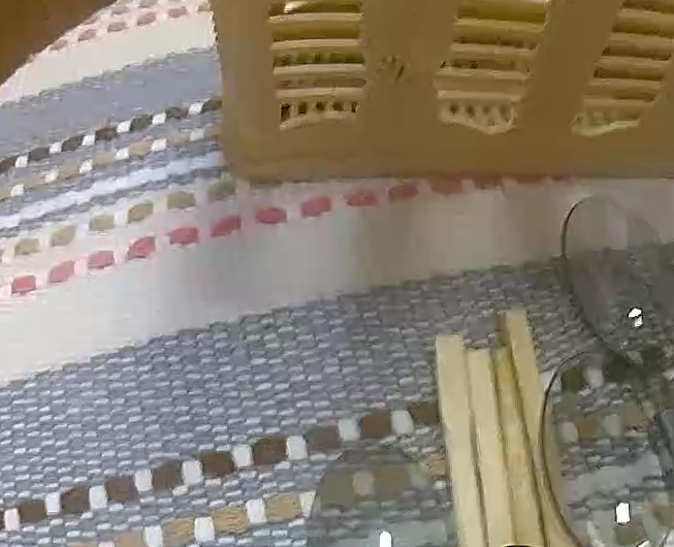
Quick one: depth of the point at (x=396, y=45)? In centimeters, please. around 15.7 cm
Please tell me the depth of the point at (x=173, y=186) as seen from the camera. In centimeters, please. around 19.7 cm
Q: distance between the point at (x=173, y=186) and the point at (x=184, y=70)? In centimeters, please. around 6.0 cm
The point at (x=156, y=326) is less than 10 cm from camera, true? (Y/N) N
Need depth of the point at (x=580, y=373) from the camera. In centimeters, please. around 15.6 cm
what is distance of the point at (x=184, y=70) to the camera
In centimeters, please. around 23.1 cm
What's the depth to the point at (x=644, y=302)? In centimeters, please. around 16.8 cm
